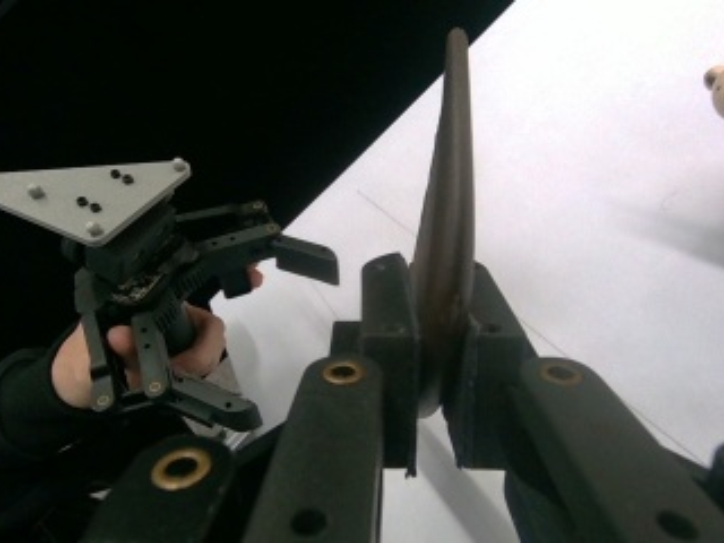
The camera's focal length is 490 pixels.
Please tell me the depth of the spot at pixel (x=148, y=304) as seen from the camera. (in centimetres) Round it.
Maybe 25 cm.
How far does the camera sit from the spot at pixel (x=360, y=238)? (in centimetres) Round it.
Somewhere near 46 cm.
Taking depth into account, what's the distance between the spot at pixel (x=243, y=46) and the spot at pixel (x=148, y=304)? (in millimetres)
About 894 mm, straight-line.
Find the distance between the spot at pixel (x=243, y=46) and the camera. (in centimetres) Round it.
That's 100 cm.
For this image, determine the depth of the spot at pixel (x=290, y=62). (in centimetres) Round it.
The camera is 105 cm from the spot at pixel (x=290, y=62).
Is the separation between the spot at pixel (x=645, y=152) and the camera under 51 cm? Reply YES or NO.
YES
